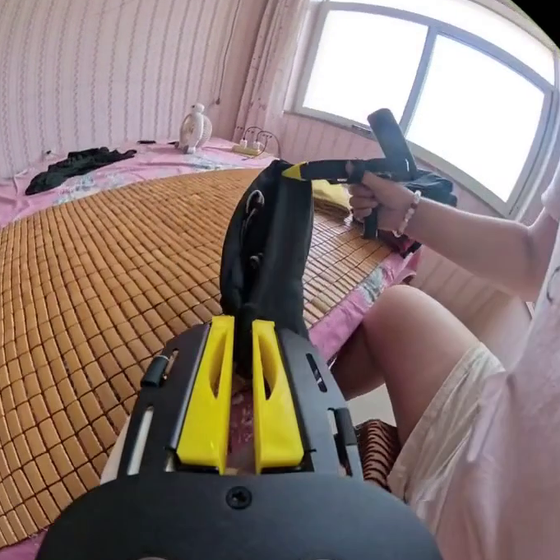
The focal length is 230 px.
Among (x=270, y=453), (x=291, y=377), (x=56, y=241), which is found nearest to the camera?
(x=270, y=453)

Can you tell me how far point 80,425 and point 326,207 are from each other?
111.8 cm

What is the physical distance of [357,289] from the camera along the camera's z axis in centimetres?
65.9

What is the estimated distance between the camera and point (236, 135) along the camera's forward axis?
254.7cm

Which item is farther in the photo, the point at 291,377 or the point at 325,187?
the point at 325,187

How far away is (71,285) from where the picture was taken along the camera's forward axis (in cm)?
39.2

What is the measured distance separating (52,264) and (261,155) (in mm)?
1787

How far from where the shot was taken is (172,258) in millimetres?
553

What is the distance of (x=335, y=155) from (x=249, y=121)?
1.08m

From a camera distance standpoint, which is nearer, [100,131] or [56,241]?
[56,241]

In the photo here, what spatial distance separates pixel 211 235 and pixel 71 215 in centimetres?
55.7

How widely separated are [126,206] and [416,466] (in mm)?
1069

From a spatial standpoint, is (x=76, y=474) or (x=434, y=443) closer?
(x=76, y=474)

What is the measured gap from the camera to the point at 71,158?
96.3 cm

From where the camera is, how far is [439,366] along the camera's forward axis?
350 mm

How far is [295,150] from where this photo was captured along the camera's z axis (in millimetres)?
2400

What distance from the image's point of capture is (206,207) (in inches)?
32.64

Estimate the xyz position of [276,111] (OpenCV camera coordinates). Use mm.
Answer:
(25, -1875, 2241)

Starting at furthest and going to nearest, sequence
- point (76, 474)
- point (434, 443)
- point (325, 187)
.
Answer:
point (325, 187)
point (434, 443)
point (76, 474)

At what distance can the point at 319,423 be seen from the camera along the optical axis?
0.07 metres

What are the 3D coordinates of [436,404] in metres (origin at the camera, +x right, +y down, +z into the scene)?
(0.259, 0.185, 0.293)

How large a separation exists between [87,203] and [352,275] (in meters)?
1.02

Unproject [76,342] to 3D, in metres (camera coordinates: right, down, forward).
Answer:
(-0.364, 0.100, 0.303)
